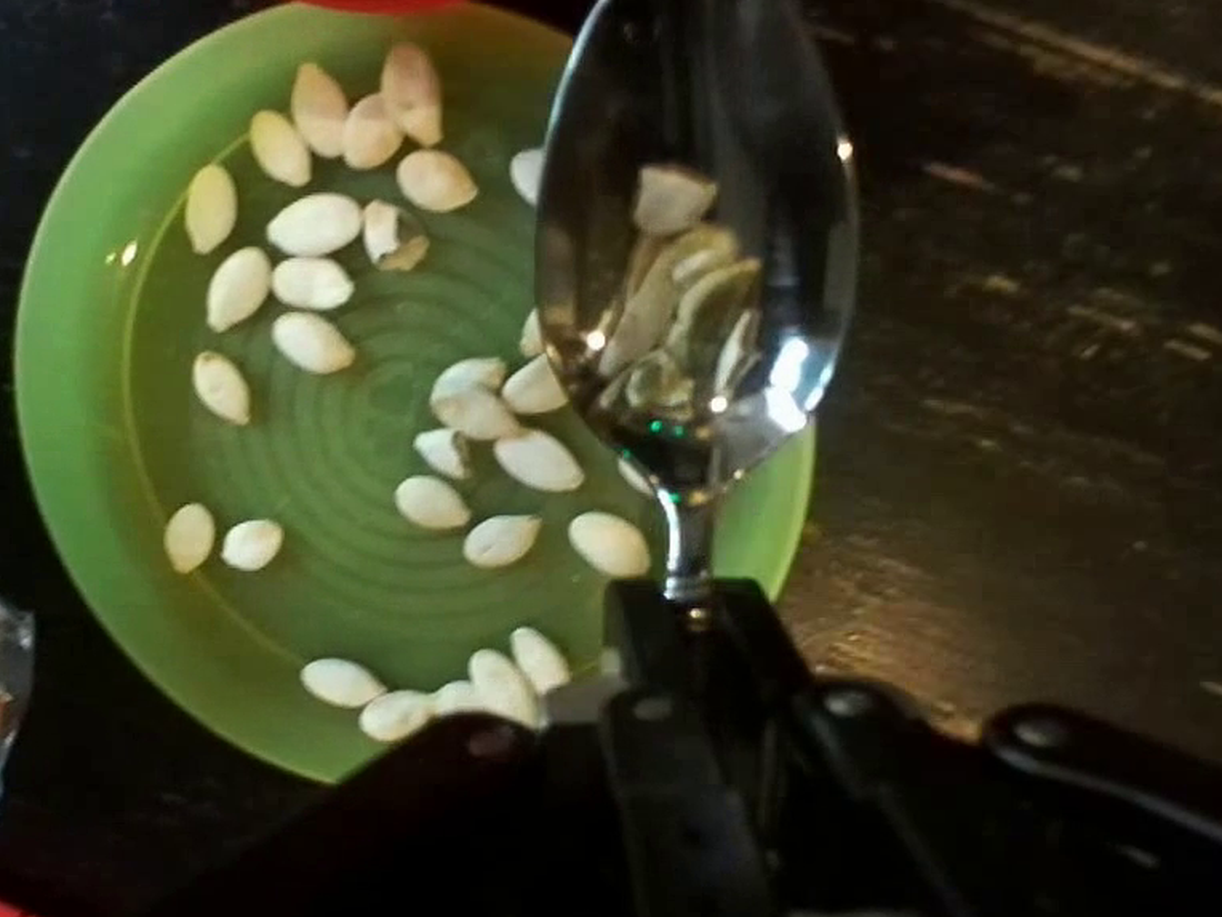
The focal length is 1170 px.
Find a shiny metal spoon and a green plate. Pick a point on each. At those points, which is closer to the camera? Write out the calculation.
Shiny metal spoon: at (694, 88), depth ≈ 15.1 cm
Green plate: at (367, 592), depth ≈ 29.8 cm
Comparison: 15.1 < 29.8
Closer: shiny metal spoon
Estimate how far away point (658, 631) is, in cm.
15.0
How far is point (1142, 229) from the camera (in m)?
0.239
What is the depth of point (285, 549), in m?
0.299
